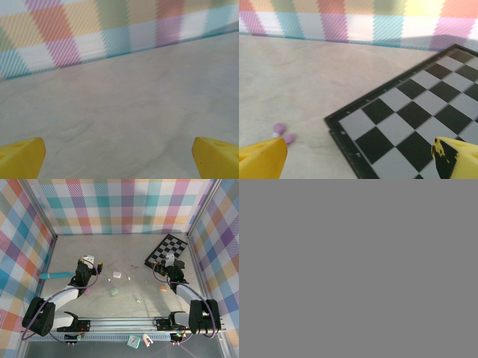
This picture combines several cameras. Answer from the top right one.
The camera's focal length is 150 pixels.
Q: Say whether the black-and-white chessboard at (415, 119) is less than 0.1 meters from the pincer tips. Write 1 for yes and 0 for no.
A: 0
